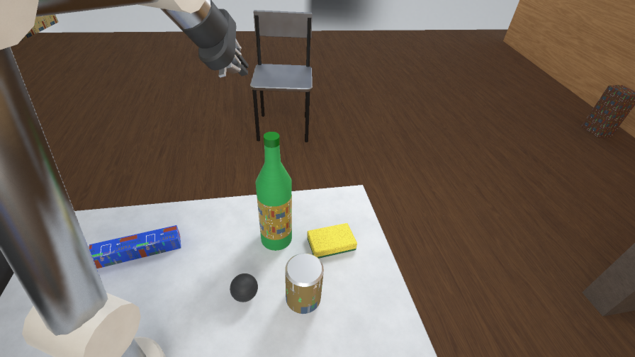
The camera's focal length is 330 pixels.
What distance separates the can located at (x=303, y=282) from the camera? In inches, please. About 23.8 in.
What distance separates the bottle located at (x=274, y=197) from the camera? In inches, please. About 26.6 in.
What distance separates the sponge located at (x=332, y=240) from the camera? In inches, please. About 31.0 in.
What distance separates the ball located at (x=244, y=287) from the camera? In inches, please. About 25.8 in.
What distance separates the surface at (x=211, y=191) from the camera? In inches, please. About 84.3 in.
